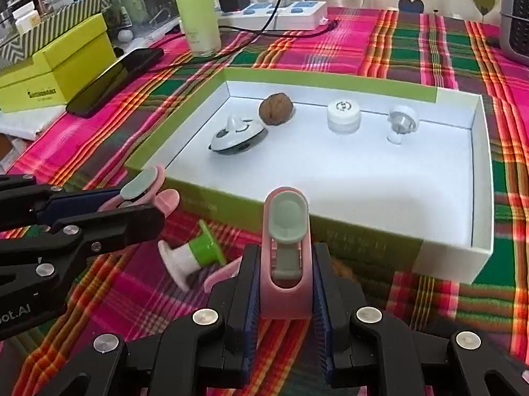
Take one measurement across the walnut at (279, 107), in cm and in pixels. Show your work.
Physical size ≈ 2.9 cm
Edges: (260, 117), (291, 102)
Apparent size = √((291 - 260)² + (117 - 102)²) = 34 px
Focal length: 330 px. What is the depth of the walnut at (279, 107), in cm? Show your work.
Distance from the camera = focal length · physical size / apparent size = 330 · 2.9 / 34 = 28.1 cm
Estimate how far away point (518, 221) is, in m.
0.171
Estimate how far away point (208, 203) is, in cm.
20.0
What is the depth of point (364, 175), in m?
0.226
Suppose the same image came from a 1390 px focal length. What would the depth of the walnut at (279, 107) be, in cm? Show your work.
Distance from the camera = focal length · physical size / apparent size = 1390 · 2.9 / 34 = 118.6 cm
